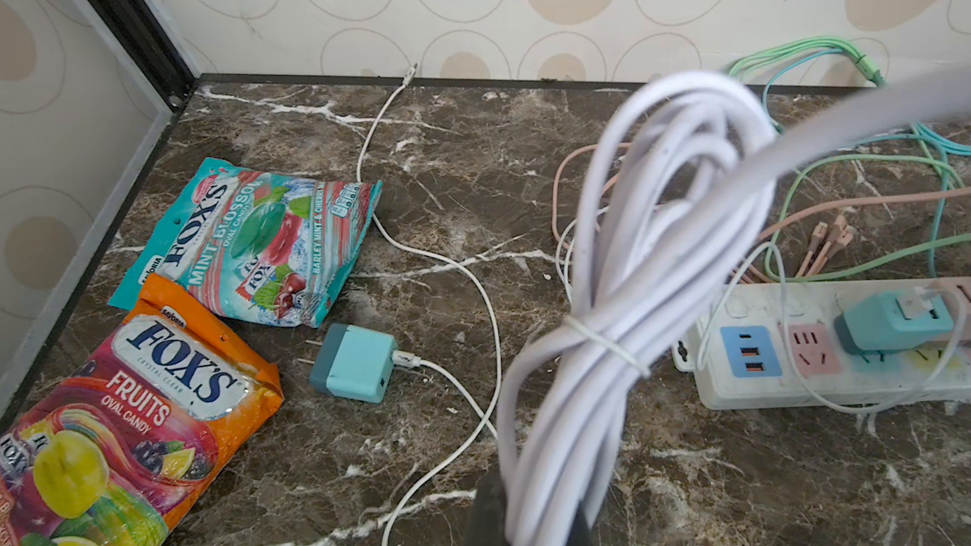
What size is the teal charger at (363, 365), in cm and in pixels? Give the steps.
Physical span ~ 5.0 cm
Edge pixels: (319, 354), (391, 372)
Apparent span = sqrt((391 - 319)**2 + (372 - 354)**2) = 74 px
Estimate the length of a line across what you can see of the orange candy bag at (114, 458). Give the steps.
Physical span ~ 11.0 cm
Edge pixels: (44, 399), (183, 515)
Apparent span = sqrt((183 - 44)**2 + (515 - 399)**2) = 181 px
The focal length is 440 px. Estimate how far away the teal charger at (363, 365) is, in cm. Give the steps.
Distance = focal length * physical span / apparent span = 440 * 5.0 / 74 = 29.7 cm
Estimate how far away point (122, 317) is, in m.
0.325
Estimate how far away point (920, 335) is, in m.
0.262
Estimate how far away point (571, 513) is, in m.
0.069
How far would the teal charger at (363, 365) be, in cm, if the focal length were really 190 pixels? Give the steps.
Distance = focal length * physical span / apparent span = 190 * 5.0 / 74 = 12.8 cm
